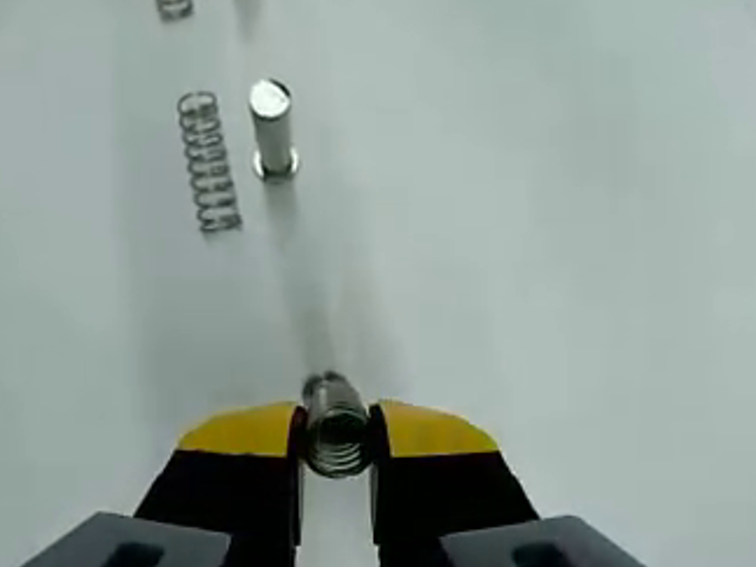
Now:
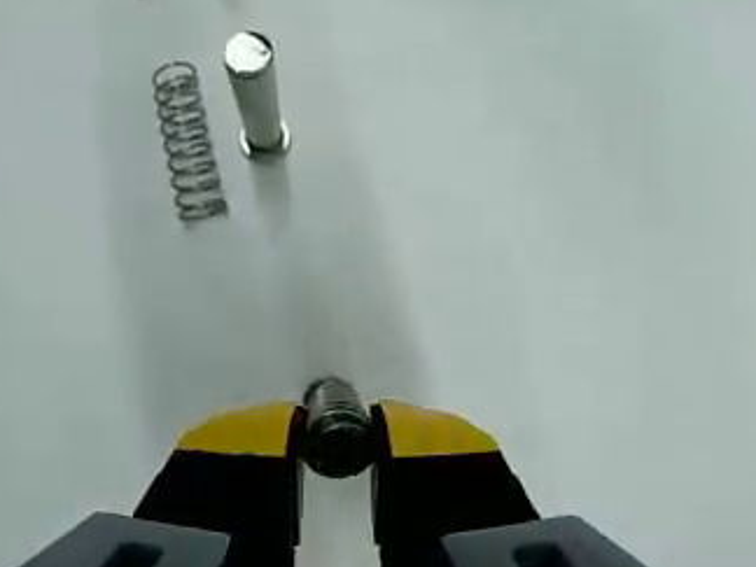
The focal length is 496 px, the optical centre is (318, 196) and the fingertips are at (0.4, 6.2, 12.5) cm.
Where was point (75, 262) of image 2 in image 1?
[102, 267]
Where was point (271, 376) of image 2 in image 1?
[271, 377]
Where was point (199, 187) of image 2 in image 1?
[217, 204]
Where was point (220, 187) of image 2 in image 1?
[235, 204]
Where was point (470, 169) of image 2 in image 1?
[456, 193]
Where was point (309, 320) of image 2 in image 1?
[309, 327]
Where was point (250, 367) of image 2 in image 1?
[251, 368]
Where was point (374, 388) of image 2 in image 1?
[363, 388]
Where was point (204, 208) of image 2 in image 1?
[221, 223]
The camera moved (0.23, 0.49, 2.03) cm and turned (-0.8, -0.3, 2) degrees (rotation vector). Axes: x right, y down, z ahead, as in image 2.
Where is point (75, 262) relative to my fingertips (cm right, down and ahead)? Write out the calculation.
In image 1: (102, 267)
Lens distortion: too large to triangulate
Depth by eye ≈ 15.0 cm
Right of the camera ≈ -8.1 cm
Down from the camera ≈ 2.2 cm
Offset = (right, down, depth) - fingertips = (-8.1, 2.2, 15.0) - (0.4, 6.2, 12.5) = (-8.5, -4.0, 2.5) cm
Is that point where the fingertips would close? no
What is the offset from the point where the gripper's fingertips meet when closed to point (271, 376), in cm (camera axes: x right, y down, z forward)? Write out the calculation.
In image 1: (271, 377)
Lens distortion: small
Corrected for the turn = (271, 377) rotated by (0.8, 0.3, -2) degrees = (280, 371)
Parallax in x = 280 - 271 = 9 px, too small to triangulate
Depth by eye ≈ 14.4 cm
Right of the camera ≈ -1.4 cm
Down from the camera ≈ 5.5 cm
Offset = (right, down, depth) - fingertips = (-1.4, 5.5, 14.4) - (0.4, 6.2, 12.5) = (-1.8, -0.7, 1.9) cm
Is that point where the fingertips would close? no
